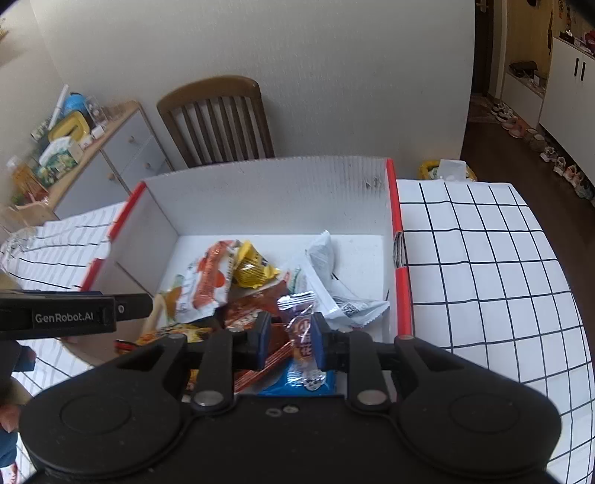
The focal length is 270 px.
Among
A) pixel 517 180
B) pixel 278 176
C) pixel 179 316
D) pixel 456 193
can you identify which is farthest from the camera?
pixel 517 180

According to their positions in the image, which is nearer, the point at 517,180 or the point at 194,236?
the point at 194,236

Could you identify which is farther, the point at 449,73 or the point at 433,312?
the point at 449,73

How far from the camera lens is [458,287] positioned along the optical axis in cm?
24.8

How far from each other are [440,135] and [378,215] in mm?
930

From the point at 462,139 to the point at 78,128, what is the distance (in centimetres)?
149.9

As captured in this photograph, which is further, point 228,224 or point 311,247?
point 228,224

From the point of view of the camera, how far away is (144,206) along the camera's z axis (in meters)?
0.290

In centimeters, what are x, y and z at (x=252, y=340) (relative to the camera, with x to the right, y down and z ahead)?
(-1.4, 3.2, 9.9)

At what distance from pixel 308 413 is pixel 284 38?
963mm

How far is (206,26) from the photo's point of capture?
0.644 m

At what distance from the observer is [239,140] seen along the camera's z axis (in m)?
0.950

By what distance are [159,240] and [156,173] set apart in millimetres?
834

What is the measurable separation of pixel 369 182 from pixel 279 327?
0.154 meters

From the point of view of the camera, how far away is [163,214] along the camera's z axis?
32.8 centimetres

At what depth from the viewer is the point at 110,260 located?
24.0 centimetres

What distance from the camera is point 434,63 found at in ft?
2.264

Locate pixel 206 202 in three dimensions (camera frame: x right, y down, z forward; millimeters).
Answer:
(-97, -59, 303)

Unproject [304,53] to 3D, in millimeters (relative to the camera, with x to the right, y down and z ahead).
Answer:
(44, -652, 731)

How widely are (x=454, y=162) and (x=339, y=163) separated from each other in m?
0.949

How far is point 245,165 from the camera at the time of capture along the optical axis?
25.7 centimetres

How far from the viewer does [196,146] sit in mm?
1021

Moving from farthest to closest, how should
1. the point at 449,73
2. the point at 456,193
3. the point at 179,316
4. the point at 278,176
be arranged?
the point at 449,73 > the point at 456,193 > the point at 278,176 > the point at 179,316
